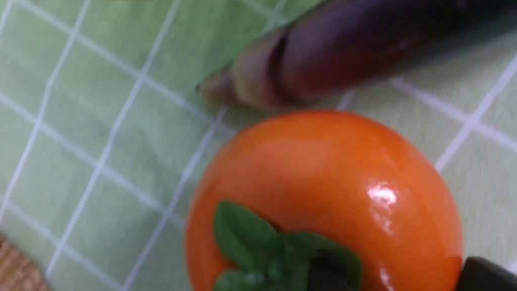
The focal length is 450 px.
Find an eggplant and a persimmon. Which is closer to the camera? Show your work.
Eggplant: pixel (369, 34), depth: about 12.6 cm
Persimmon: pixel (317, 173), depth: about 9.9 cm
Compare the depths: 9.9 < 12.6
Answer: persimmon
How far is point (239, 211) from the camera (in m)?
0.104
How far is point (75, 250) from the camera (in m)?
0.208
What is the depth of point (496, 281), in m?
0.102
